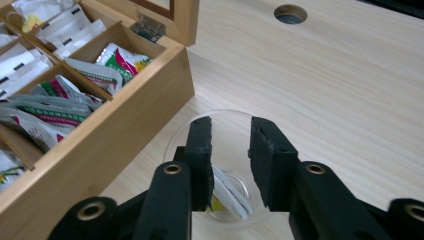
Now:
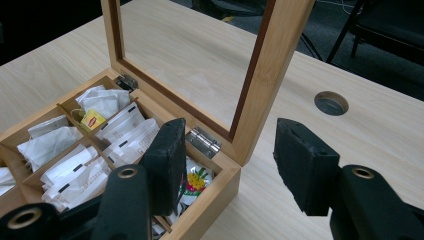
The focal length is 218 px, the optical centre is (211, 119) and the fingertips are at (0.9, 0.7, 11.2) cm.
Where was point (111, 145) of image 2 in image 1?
[57, 50]
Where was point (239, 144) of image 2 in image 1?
[179, 19]
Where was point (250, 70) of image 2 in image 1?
out of view
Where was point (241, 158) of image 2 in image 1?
[184, 36]
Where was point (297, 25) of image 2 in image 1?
out of view
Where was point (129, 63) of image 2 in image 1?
out of view
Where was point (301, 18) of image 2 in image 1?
out of view
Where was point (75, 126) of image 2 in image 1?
[16, 35]
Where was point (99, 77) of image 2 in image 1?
out of view
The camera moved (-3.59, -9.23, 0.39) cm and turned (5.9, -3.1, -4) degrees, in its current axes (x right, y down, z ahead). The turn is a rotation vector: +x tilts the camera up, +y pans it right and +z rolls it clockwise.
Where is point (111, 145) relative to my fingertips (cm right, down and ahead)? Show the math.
Match in image 1: (57, 50)
Lens distortion: small
Without the rotation = (57, 50) rotated by (-5.9, 3.1, 4) degrees = (82, 66)
Parallax in y = 66 − 145 = -79 px
Pixels from centre = 66 − 119 = -53 px
Depth = (focal length × move down − pixels from centre × move ahead) ÷ parallax = (218 × (-9.23) − (-53) × 0.39) ÷ (-79) = (-2012.14 − (-20.67)) ÷ (-79) = -1991.47 ÷ (-79) = 25.2 cm
Right of the camera = (x − centre x) × depth ÷ focal length = (111 − 211) × 25.2 ÷ 218 = -11.6 cm
Down from the camera = (y − centre y) × depth ÷ focal length = (145 − 119) × 25.2 ÷ 218 = 3.0 cm
From the fingertips = (right, down, depth) − fingertips = (-11.6, 3.0, 25.2) − (0.9, 0.7, 11.2) = (-12.5, 2.3, 14.0) cm
Is that point where the fingertips would close? no
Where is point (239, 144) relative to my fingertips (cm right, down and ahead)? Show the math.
Match in image 1: (179, 19)
Lens distortion: small
Without the rotation = (179, 19) rotated by (-5.9, 3.1, 4) degrees = (198, 44)
Parallax in y = 44 − 144 = -100 px
Pixels from centre = 44 − 119 = -75 px
Depth = (focal length × move down − pixels from centre × move ahead) ÷ parallax = (218 × (-9.23) − (-75) × 0.39) ÷ (-100) = (-2012.14 − (-29.25)) ÷ (-100) = -1982.89 ÷ (-100) = 19.8 cm
Right of the camera = (x − centre x) × depth ÷ focal length = (239 − 211) × 19.8 ÷ 218 = 2.5 cm
Down from the camera = (y − centre y) × depth ÷ focal length = (144 − 119) × 19.8 ÷ 218 = 2.3 cm
From the fingertips = (right, down, depth) − fingertips = (2.5, 2.3, 19.8) − (0.9, 0.7, 11.2) = (1.6, 1.6, 8.6) cm
Is that point where the fingertips would close? no
